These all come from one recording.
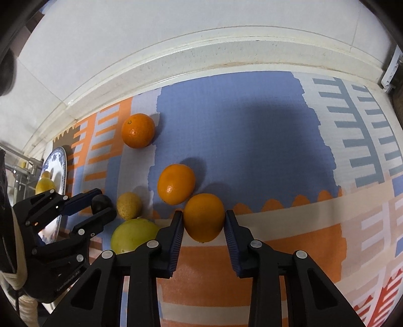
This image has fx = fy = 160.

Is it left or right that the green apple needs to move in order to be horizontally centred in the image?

right

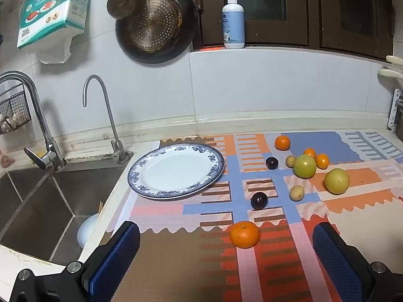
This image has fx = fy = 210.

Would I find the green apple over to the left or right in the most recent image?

right

